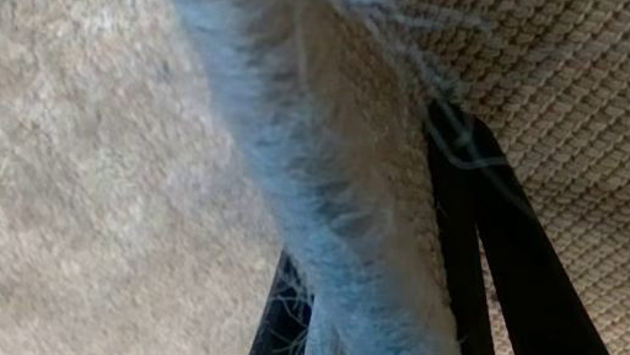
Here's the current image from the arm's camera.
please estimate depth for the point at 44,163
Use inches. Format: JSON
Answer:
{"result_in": 9.3}
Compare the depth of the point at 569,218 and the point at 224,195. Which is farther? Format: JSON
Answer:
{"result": "point at 224,195"}
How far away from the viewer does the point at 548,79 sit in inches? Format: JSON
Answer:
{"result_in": 5.8}
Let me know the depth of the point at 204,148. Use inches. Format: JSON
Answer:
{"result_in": 9.0}
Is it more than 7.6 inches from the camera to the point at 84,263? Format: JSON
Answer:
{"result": true}
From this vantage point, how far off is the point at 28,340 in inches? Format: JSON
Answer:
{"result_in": 11.5}
